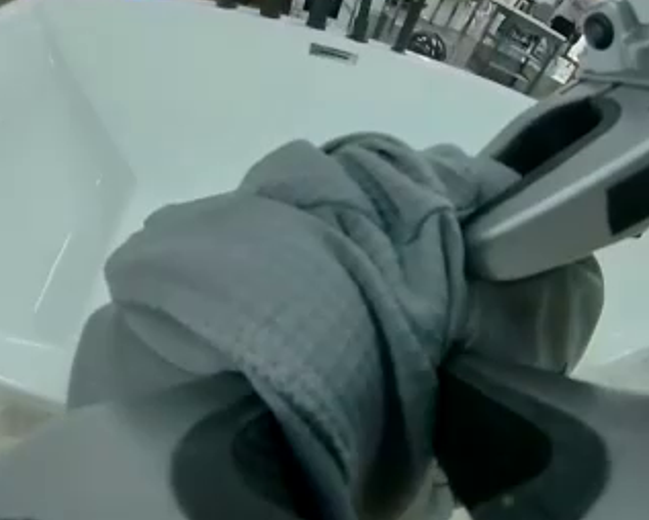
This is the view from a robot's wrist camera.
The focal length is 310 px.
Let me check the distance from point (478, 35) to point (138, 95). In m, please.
about 3.090 meters
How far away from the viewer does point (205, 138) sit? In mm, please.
about 698 millimeters
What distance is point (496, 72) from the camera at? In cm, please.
about 244.4 centimeters
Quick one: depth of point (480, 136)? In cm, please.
about 71.4 centimeters
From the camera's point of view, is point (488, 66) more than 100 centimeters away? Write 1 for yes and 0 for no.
1
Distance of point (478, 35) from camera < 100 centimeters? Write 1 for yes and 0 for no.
0
